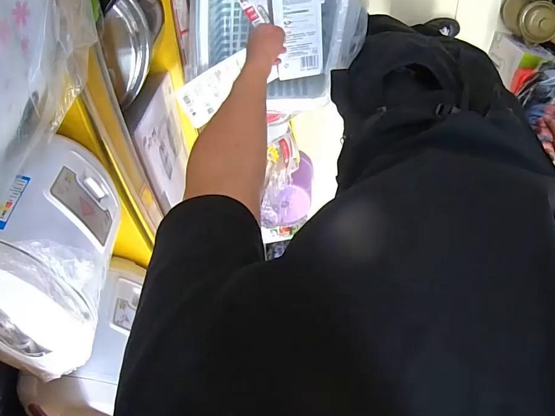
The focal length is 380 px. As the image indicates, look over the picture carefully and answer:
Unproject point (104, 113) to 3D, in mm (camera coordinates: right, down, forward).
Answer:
(-208, -114, 401)

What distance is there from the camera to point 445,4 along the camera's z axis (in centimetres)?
106.0

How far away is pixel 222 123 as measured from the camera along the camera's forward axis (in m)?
0.405

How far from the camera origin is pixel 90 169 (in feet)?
1.233

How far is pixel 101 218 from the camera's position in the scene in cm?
37.4

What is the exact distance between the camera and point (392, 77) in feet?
1.709

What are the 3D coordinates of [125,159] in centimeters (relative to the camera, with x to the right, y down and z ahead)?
(-19.3, -6.6, 44.6)

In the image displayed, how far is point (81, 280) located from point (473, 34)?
133.4cm

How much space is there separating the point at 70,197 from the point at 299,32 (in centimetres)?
50.9

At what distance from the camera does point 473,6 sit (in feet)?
3.418

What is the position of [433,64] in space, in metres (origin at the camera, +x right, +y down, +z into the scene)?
(0.207, -0.215, 0.482)

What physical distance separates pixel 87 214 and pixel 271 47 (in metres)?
0.365

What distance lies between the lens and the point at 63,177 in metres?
0.337

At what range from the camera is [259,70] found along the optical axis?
498mm

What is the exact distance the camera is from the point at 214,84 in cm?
69.4
